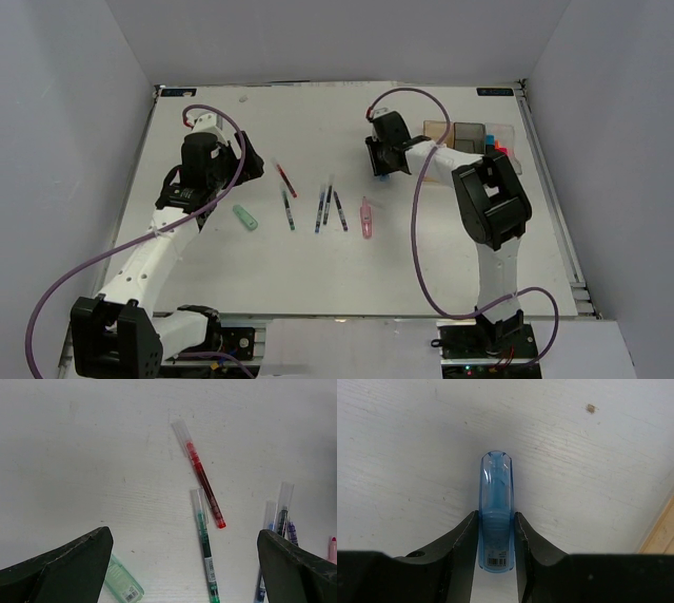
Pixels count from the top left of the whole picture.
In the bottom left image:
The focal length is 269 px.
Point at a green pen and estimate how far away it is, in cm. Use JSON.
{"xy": [205, 551], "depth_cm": 32.1}
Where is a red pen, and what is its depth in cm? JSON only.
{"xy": [202, 482], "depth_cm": 33.0}
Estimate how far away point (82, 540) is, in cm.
12.0
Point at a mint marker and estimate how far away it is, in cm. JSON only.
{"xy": [123, 582], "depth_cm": 28.4}
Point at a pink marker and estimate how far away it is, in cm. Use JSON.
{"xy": [335, 549], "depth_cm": 38.9}
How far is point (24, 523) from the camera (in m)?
0.268
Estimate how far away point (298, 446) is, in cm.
38.9
